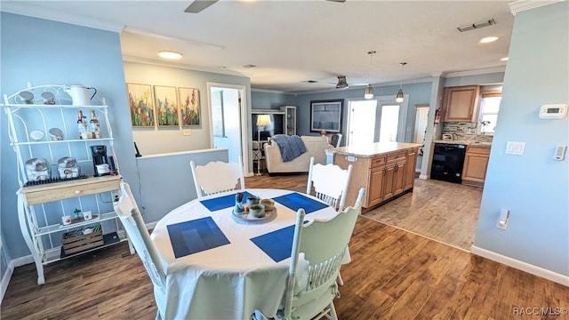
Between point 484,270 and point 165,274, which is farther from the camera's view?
point 484,270

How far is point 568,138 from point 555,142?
0.07 metres

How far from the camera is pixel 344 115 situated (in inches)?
291

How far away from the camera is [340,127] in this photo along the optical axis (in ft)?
24.7

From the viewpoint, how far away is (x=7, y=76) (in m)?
1.94

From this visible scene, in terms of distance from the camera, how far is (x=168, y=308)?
3.27ft

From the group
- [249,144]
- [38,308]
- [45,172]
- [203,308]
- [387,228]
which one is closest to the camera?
[203,308]

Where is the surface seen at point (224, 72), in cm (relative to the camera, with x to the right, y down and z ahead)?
(-120, -176, 450)

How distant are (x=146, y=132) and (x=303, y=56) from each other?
9.42 feet

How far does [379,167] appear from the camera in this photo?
3338 millimetres

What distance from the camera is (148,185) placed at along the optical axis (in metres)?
2.79

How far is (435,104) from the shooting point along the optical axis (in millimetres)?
4914

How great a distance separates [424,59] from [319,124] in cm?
473

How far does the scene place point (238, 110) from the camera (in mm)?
5020

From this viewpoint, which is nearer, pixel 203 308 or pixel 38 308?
pixel 203 308

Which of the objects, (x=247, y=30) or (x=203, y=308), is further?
(x=247, y=30)

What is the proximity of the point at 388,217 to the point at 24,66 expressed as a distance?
4313 millimetres

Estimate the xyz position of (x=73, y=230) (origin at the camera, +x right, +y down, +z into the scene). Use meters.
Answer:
(-2.18, 0.73, 2.31)

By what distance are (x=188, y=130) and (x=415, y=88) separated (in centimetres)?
542

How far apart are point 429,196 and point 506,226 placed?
2.00m

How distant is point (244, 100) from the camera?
16.3 feet

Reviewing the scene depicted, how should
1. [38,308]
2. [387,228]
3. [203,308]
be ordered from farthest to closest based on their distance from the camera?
[387,228] > [38,308] > [203,308]

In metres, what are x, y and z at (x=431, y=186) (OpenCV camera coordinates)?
(3.10, 0.55, 4.73)
